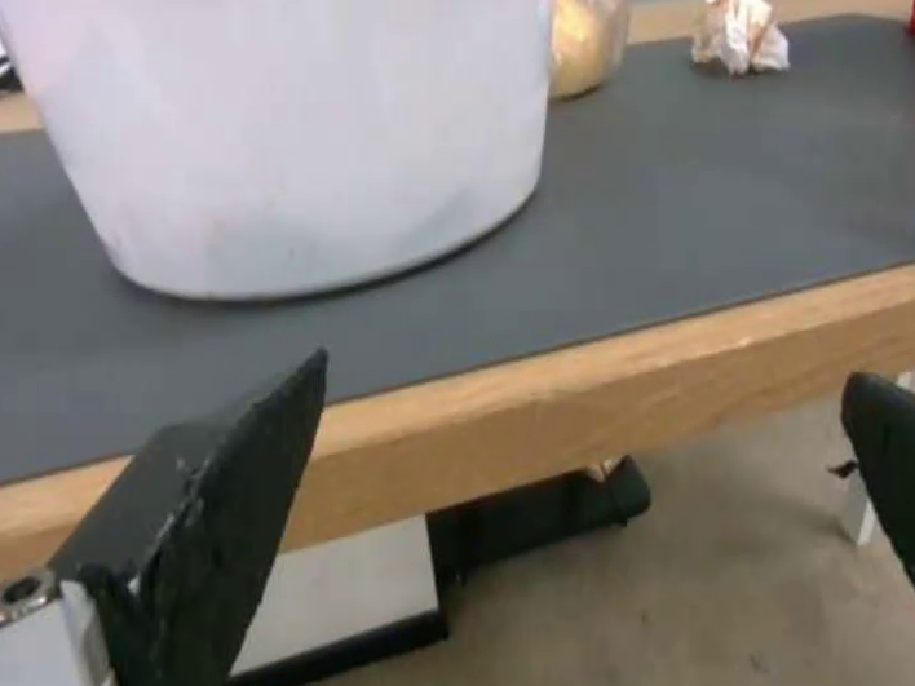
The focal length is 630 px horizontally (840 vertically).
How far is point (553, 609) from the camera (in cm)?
114.1
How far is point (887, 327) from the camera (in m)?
0.20
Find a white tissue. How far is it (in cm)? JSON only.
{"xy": [738, 35], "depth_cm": 41.7}
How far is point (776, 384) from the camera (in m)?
0.19
